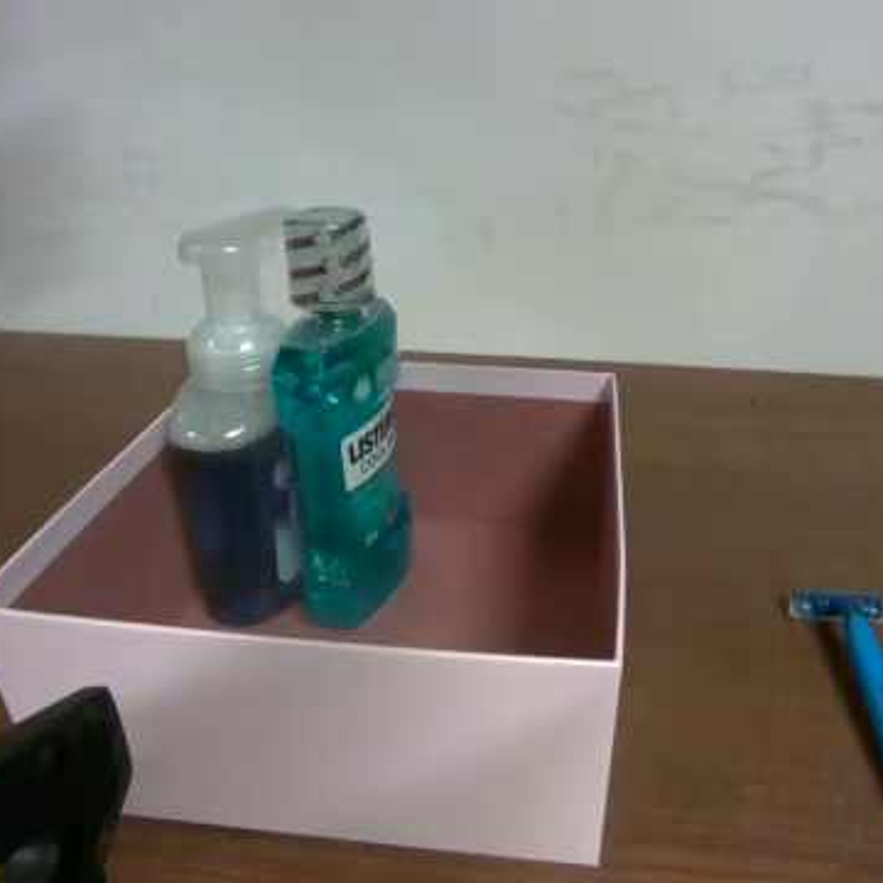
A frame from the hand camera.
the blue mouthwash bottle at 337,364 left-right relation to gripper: Left.
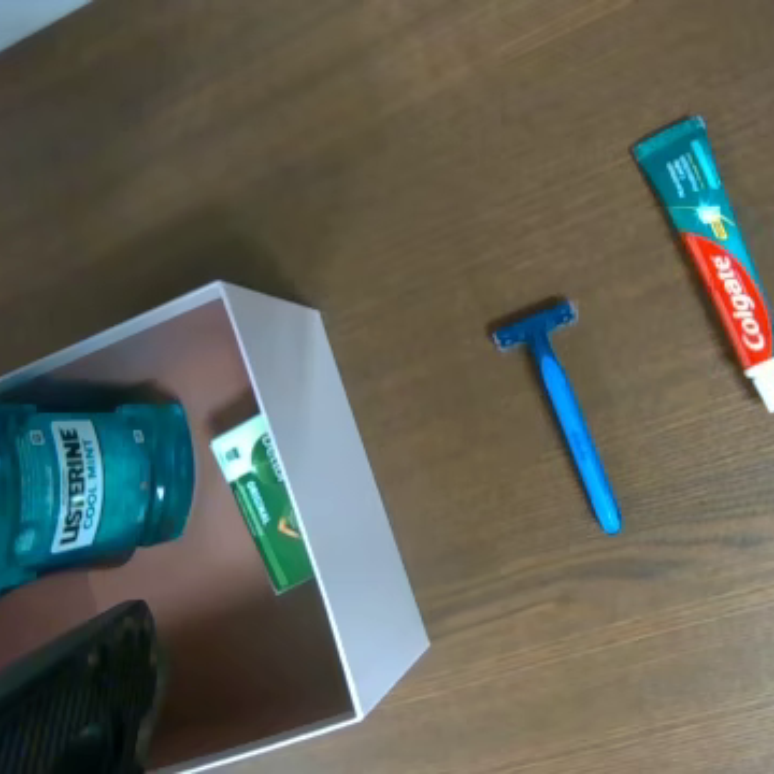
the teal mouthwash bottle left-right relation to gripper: Left.
